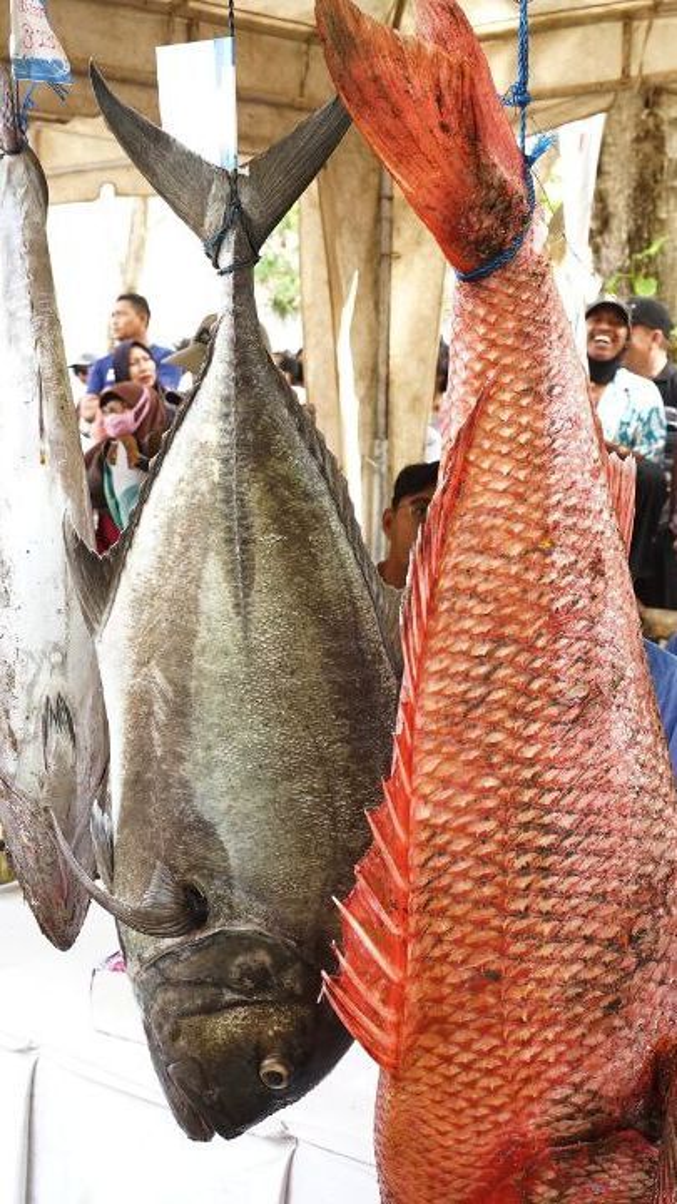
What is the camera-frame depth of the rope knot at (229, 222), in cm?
136.2
